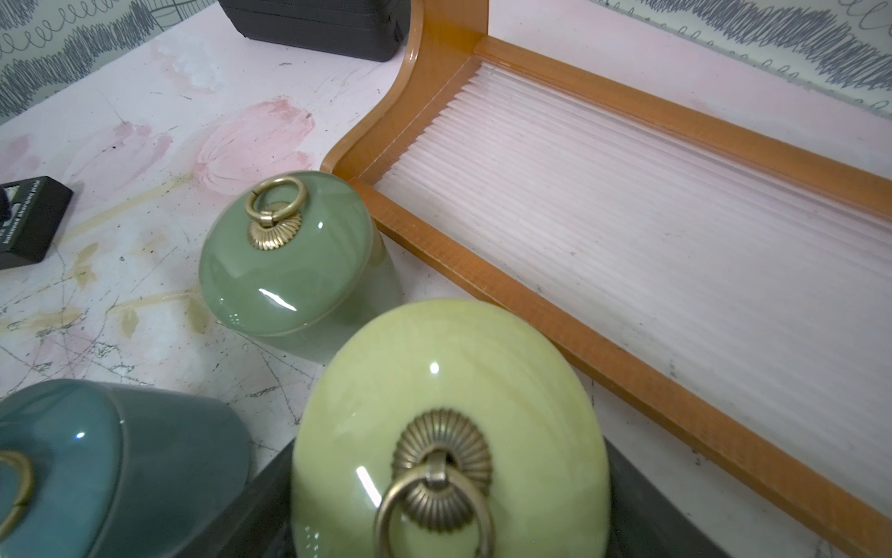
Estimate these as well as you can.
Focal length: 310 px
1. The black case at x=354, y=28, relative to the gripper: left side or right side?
I'm going with left.
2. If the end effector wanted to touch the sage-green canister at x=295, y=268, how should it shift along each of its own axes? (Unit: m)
Shift 0.056 m to the left, 0.036 m up and 0.044 m forward.
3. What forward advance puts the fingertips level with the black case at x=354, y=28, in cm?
Roughly 27.4 cm.
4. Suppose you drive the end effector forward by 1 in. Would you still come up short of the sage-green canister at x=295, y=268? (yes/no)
yes
